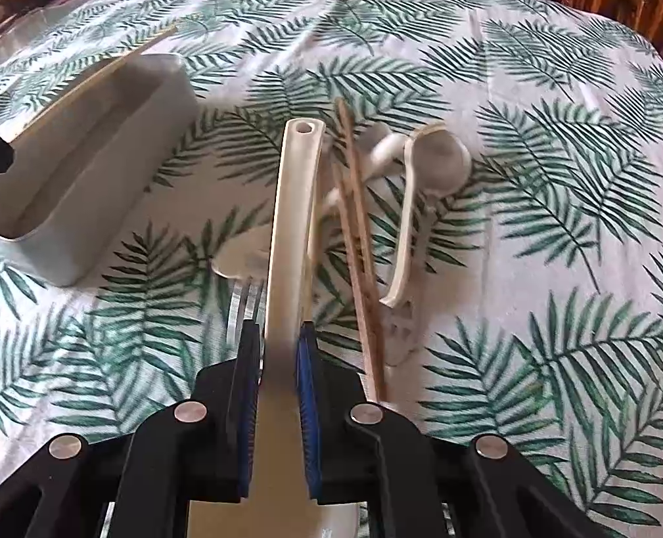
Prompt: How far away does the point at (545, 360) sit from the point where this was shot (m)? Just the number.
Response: 0.194

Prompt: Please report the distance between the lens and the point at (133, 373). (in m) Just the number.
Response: 0.198

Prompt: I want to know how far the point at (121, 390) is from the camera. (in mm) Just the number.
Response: 193

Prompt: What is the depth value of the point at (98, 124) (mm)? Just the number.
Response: 328

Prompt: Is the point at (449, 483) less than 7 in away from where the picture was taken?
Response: yes

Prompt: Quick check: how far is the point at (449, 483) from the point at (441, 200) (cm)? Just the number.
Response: 20.9

